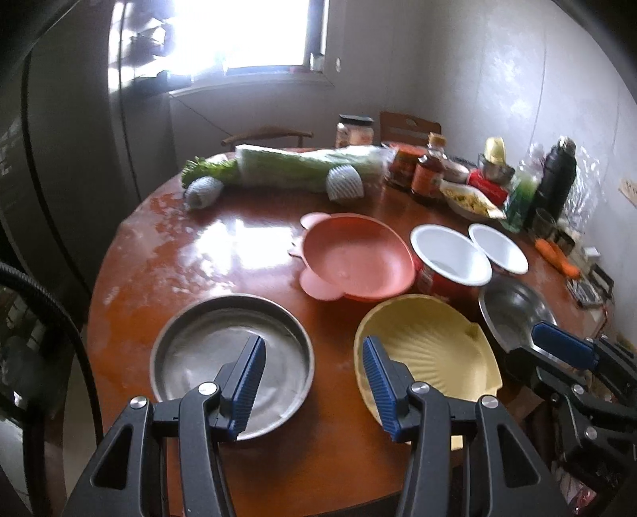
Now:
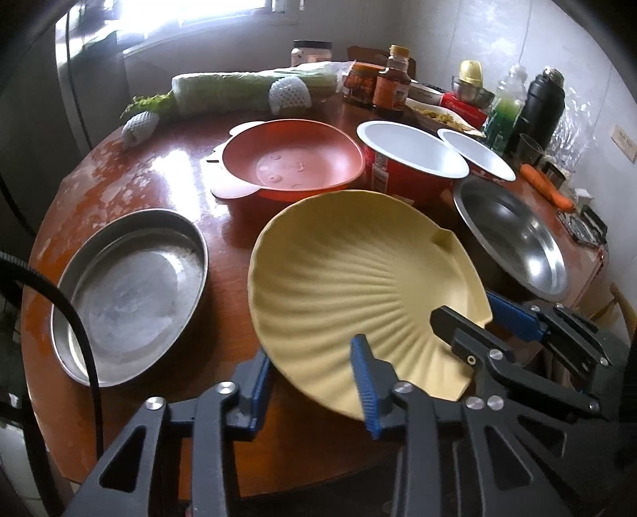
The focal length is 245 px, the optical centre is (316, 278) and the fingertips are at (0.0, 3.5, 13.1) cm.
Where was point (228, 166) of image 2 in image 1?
[309, 262]
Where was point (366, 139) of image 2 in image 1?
[417, 249]
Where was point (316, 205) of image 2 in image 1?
[388, 310]
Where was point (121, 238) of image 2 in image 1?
[215, 313]
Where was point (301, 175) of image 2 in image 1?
[365, 273]
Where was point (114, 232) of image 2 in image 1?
[207, 307]
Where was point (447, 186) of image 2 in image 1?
[474, 289]
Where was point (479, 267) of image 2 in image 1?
[492, 351]
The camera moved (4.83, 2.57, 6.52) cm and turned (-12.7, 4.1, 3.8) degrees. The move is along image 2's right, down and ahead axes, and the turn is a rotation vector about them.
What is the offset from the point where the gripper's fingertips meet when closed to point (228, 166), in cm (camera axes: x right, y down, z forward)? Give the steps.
Match in image 1: (309, 262)
Lens distortion: too large to triangulate
Depth ≈ 19.2 cm
Right of the camera ≈ -7.8 cm
Down from the camera ≈ -10.0 cm
From the fingertips = (right, down, depth) - fingertips = (-7.8, -10.0, 19.2) - (0.0, 3.5, 13.1) = (-7.8, -13.5, 6.1) cm
If I closed now, would that point be between the fingertips? no
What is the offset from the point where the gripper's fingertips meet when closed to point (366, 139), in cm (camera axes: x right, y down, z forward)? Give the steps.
Match in image 1: (417, 249)
Lens distortion: too large to triangulate
Depth ≈ 17.8 cm
Right of the camera ≈ 4.1 cm
Down from the camera ≈ -11.6 cm
From the fingertips = (right, down, depth) - fingertips = (4.1, -11.6, 17.8) - (0.0, 3.5, 13.1) = (4.1, -15.1, 4.7) cm
If I closed now, would that point be between the fingertips? no
